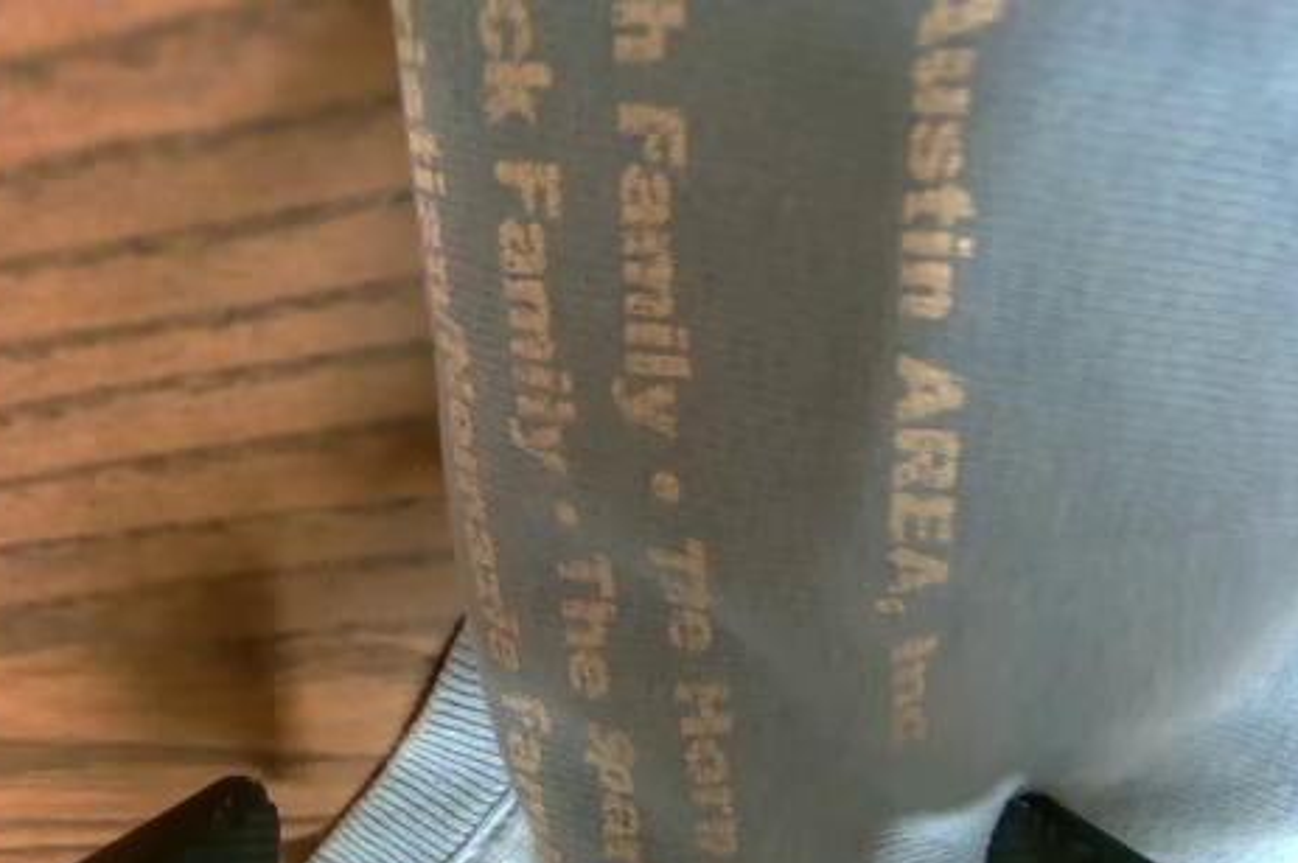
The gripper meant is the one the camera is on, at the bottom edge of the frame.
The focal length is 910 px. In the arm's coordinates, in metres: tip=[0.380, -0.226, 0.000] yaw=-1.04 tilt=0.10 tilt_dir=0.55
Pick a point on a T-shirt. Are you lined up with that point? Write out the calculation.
T-shirt: at (979, 312)
Where the gripper would land: (628, 805)
Error right in the image ≈ 0.031 m
Error up in the image ≈ 0.053 m
Image right, in the arm's axes = (cos(yaw), sin(yaw)) = (cos(-1.04), sin(-1.04)) = (0.506, -0.862)
Image up, in the arm's axes = (-sin(yaw), cos(yaw)) = (0.862, 0.506)
Move = error right × image right + error up × image up = 0.031 × (0.506, -0.862) + 0.053 × (0.862, 0.506) = (0.061, 0.000) m
Target = tip + move = (0.380, -0.226) + (0.061, 0.000) = (0.441, -0.226) m
Length of the move = √(0.061² + 0.000²) = 0.061 m
Lined up (within 0.02 m)? 0.061 ≥ 0.02, so no
